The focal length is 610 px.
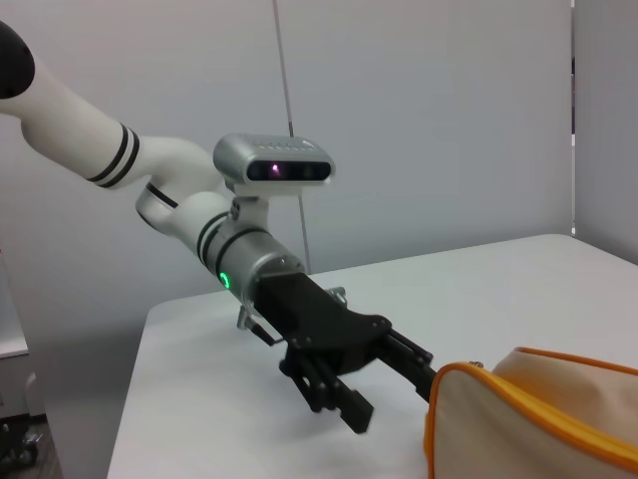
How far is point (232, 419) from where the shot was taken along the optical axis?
507mm

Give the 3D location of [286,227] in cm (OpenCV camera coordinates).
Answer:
(-4.6, -1.7, 84.8)

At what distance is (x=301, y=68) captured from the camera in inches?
31.51

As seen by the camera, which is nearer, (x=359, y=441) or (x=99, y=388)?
(x=359, y=441)

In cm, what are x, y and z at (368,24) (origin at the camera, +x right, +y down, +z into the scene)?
(6.5, -28.0, 79.7)

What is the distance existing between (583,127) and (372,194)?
30.4 cm

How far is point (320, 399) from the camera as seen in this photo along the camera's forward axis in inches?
15.16

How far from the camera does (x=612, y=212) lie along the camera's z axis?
80.4 centimetres

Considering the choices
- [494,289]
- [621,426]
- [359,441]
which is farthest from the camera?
[494,289]

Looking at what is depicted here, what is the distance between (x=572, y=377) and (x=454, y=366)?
5.9 centimetres

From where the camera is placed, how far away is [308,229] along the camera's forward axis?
85.5 cm

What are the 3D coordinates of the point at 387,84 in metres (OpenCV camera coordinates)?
(0.093, -0.208, 0.820)

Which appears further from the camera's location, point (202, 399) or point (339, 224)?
point (339, 224)

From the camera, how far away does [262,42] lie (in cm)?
78.5

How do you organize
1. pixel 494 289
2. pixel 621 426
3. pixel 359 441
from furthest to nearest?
pixel 494 289 > pixel 359 441 > pixel 621 426

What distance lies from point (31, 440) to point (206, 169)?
5.268ft

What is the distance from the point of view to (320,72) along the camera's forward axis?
2.640 ft

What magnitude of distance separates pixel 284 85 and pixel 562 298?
432 mm

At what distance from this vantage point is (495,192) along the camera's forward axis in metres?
0.879

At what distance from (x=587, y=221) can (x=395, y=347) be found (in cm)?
55.8

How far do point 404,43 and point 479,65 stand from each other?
10.9 cm

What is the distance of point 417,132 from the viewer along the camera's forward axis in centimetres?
84.1

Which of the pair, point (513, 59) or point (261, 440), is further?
point (513, 59)
